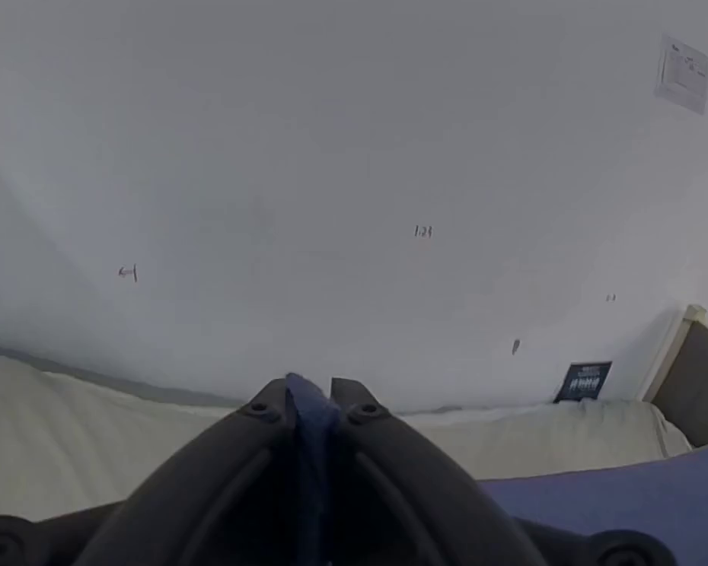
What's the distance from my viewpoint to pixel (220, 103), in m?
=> Approx. 0.760 m.
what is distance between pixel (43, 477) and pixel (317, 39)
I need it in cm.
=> Approx. 98.9 cm.
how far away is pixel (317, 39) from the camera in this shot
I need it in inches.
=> Approx. 28.6 in.
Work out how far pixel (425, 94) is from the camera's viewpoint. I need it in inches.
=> Approx. 31.5 in.
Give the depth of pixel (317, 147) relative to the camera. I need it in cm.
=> Approx. 82.3 cm.
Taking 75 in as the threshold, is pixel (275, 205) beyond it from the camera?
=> No.
